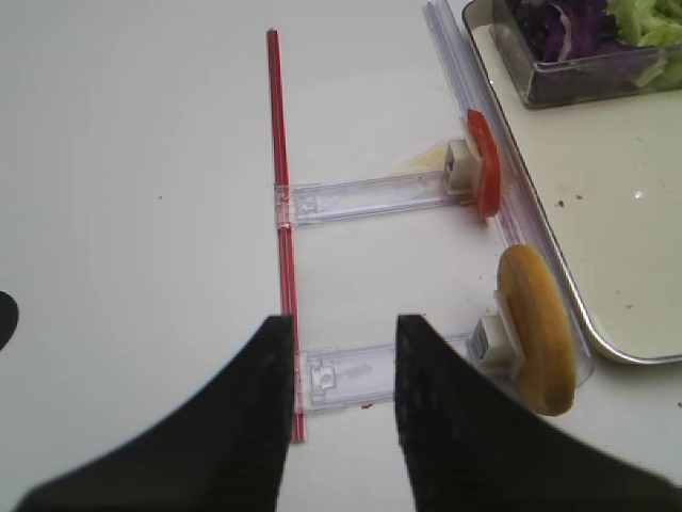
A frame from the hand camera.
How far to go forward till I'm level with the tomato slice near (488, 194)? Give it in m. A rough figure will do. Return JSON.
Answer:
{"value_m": 0.23}
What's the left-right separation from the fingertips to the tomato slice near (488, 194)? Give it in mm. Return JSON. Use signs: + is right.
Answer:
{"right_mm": 99}
